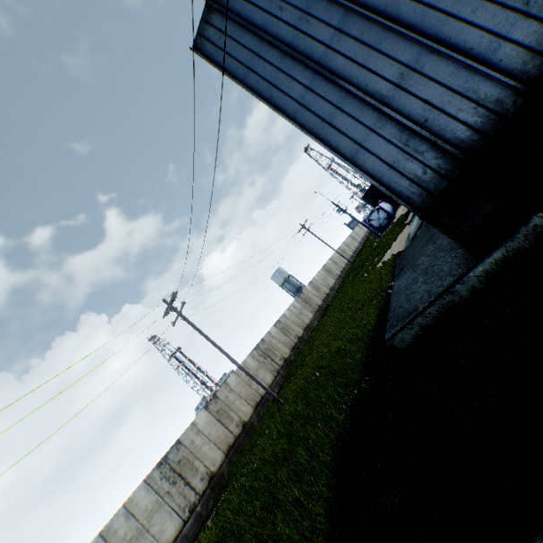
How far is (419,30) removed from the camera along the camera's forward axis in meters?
6.15

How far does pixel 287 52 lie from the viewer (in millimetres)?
7976

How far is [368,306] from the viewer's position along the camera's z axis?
575 inches

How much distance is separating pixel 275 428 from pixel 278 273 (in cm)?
5892

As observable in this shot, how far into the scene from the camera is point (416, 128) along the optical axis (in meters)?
6.41

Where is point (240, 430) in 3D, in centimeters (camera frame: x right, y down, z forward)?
(-201, 1042, 1864)

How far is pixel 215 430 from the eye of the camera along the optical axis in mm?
17828

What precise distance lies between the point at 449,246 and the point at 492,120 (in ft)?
12.4

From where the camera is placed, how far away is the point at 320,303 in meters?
35.1

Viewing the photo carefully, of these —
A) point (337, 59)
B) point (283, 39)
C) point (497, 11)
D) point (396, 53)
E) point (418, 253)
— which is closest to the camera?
point (497, 11)

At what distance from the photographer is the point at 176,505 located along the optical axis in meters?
14.3

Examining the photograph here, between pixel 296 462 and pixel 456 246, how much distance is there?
26.8ft

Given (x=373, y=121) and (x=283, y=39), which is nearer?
(x=373, y=121)

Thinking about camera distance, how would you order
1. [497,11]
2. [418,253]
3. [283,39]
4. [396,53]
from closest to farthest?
[497,11], [396,53], [283,39], [418,253]

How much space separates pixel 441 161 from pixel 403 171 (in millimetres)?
795

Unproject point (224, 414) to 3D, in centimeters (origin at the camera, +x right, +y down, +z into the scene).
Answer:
(-310, 951, 1890)

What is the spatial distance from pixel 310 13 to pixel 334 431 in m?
11.2

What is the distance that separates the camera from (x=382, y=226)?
38906mm

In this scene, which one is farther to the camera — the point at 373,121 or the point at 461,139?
the point at 373,121

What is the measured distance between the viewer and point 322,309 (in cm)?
3431

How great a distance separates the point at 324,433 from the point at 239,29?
1230cm

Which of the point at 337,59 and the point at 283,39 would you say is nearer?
the point at 337,59

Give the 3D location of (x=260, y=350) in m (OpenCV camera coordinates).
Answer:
(-0.90, 6.87, 24.64)
